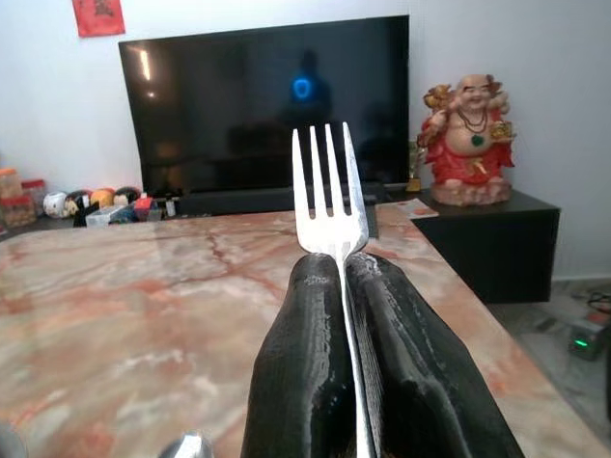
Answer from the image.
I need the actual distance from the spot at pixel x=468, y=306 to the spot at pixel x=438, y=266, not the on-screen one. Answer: 10.7 centimeters.
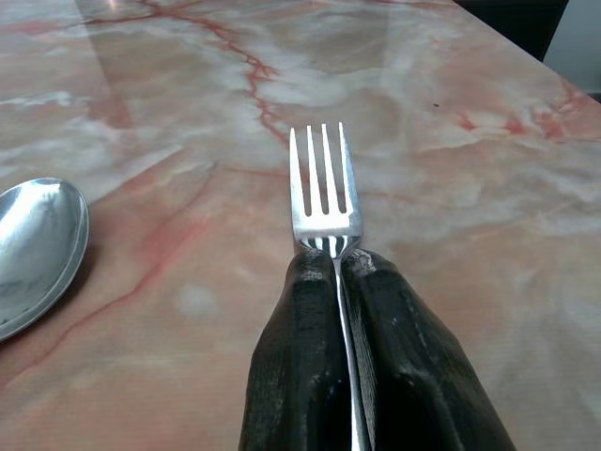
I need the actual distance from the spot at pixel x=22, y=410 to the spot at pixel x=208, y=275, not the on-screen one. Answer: 5.9 centimeters.
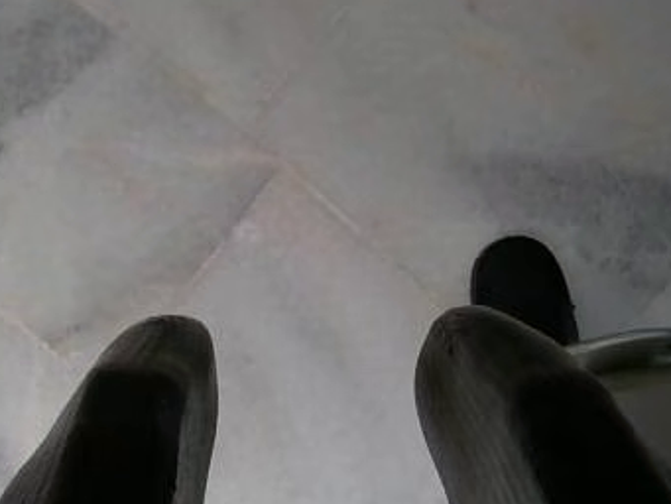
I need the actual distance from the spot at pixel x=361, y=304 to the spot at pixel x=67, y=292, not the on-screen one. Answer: 25.6 centimeters.
